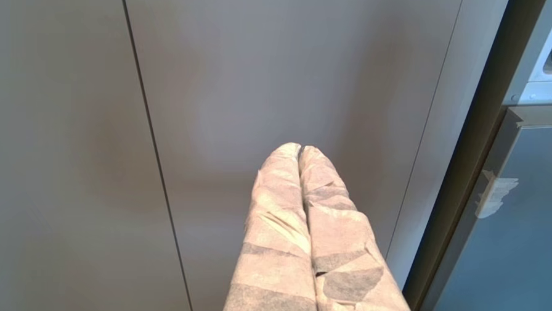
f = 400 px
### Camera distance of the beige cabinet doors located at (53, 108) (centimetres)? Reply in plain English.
The camera is separated from the beige cabinet doors located at (53, 108) by 60.0 cm.

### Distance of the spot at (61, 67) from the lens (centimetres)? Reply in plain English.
The distance from the camera to the spot at (61, 67) comes out to 56.3 cm.

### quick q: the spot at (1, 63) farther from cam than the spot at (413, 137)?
no

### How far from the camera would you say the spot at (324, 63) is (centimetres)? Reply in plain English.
The spot at (324, 63) is at a depth of 60.3 cm.

